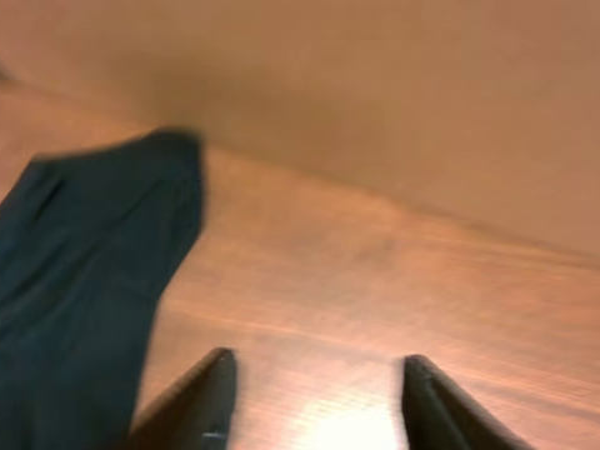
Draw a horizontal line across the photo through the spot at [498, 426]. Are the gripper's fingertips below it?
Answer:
No.
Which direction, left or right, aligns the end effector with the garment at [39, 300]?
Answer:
Should be left.
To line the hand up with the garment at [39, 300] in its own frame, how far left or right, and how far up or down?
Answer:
It's 21.5 cm left and 11.4 cm down in the gripper's frame.
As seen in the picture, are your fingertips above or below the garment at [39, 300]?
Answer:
The fingertips appear below the garment at [39, 300] in the picture.
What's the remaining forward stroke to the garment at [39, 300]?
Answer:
Around 17.9 cm forward.
